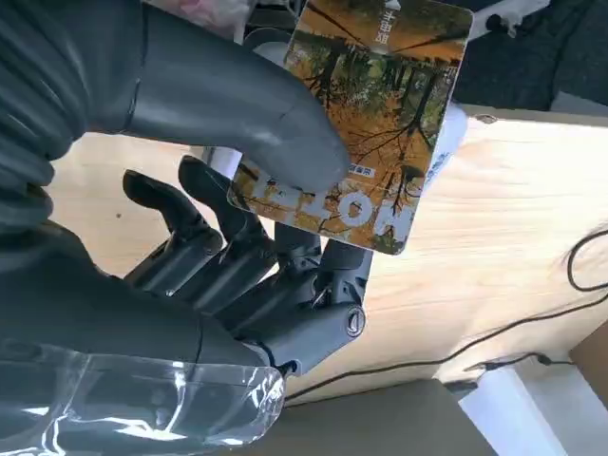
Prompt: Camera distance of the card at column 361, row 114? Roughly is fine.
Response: 13cm.

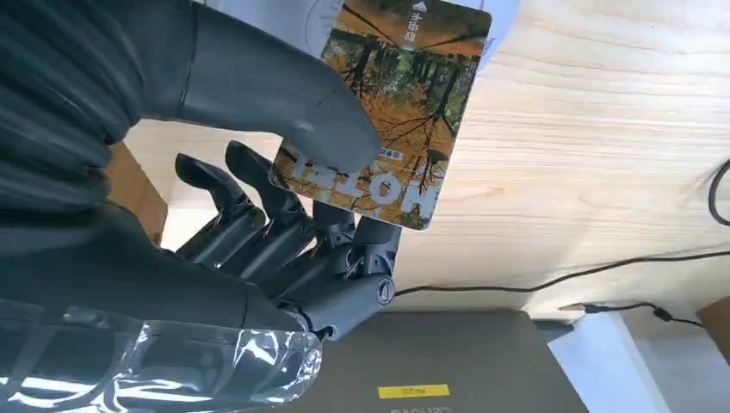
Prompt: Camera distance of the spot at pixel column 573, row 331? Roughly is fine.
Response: 55cm.

